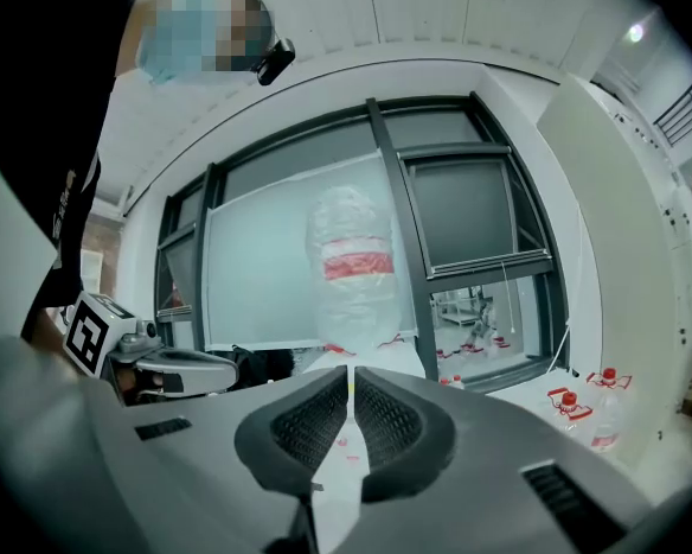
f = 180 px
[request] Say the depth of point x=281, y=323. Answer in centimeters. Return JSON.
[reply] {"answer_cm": 117}
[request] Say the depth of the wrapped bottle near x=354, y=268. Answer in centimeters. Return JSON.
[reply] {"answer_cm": 44}
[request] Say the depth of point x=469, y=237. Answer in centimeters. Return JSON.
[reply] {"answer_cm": 102}
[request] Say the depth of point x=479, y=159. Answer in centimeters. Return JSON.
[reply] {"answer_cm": 98}
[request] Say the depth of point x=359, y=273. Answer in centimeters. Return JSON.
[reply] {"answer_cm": 43}
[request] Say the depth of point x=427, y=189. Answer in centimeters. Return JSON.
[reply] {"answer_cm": 110}
